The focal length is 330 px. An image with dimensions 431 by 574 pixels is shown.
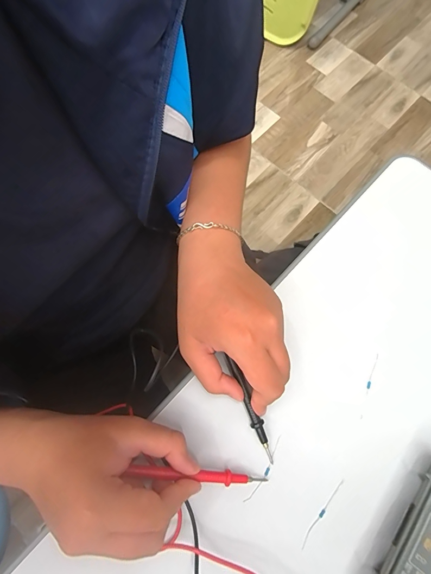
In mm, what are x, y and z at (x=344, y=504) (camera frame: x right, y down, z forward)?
(100, 168, 252)

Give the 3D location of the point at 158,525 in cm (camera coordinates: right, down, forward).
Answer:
(-3.5, 14.6, 20.0)

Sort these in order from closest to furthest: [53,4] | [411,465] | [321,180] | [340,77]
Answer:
[53,4] < [411,465] < [321,180] < [340,77]

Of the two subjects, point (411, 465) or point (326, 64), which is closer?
point (411, 465)

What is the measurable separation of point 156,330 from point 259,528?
230mm

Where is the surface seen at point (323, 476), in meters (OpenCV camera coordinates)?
(0.086, 0.150, 0.258)

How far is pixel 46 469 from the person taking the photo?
20.8 cm

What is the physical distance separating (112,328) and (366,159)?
3.451 feet

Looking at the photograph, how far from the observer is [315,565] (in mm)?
239

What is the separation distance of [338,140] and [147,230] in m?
1.03

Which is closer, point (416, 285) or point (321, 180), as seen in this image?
point (416, 285)

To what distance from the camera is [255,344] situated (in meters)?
0.22

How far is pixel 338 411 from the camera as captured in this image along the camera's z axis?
0.27 metres

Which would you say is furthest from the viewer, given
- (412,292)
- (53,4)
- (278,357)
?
(412,292)

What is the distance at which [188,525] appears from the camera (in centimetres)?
24.5

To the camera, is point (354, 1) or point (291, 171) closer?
point (291, 171)

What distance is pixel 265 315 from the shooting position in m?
0.23

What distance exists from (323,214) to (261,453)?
2.907 feet

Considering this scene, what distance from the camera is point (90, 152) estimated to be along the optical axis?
0.665ft

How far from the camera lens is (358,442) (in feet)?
0.87

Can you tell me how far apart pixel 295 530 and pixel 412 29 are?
65.42 inches

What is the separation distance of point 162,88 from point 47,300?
0.551 ft

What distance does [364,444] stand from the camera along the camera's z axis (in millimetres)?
264
